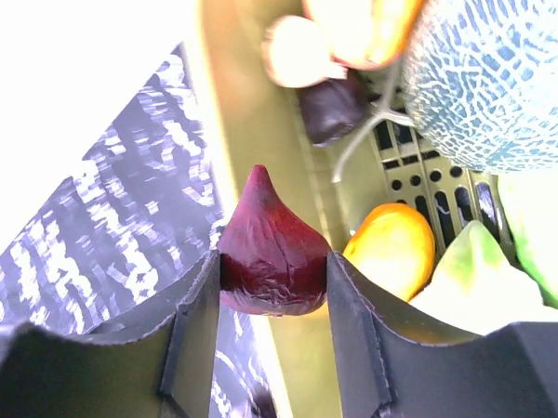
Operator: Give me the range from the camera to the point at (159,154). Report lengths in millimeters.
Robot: 457
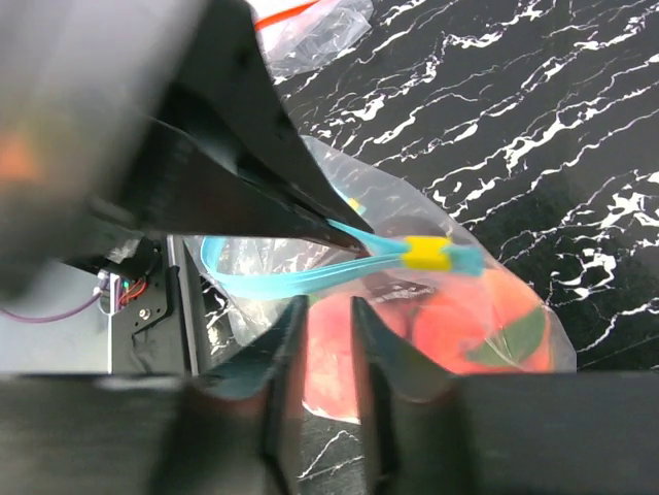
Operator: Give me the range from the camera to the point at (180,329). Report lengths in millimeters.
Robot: 497
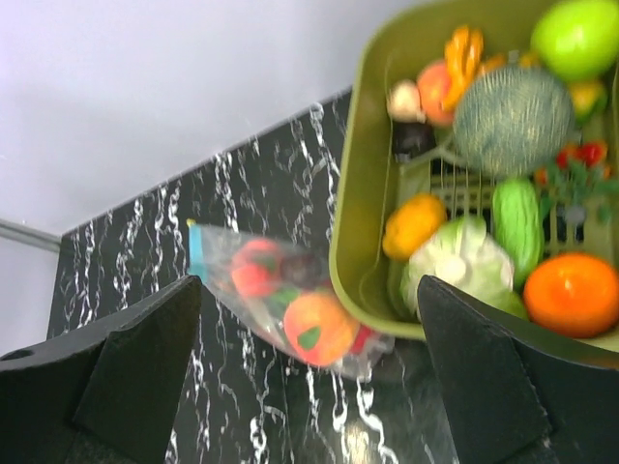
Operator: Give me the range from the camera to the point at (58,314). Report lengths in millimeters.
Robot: 839
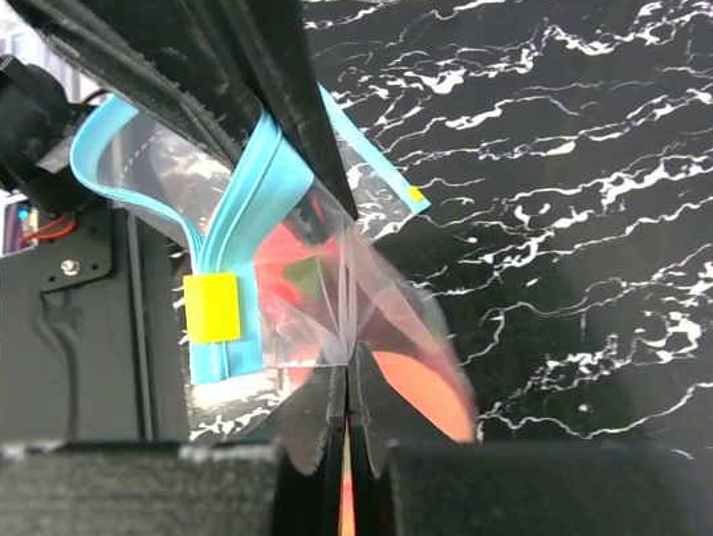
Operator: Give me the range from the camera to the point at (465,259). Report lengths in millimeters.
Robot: 430
